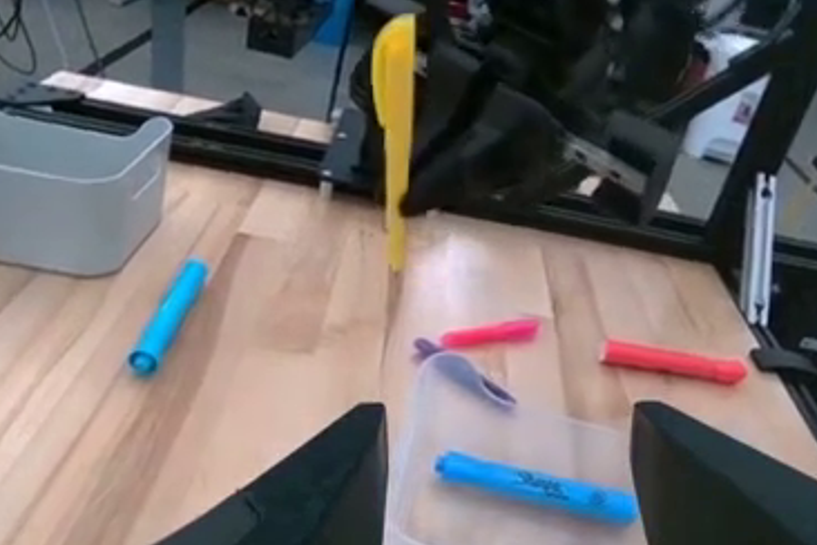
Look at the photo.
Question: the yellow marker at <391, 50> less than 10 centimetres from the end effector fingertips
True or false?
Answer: False

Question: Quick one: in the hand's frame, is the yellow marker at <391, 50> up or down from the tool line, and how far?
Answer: Up 5.7 centimetres

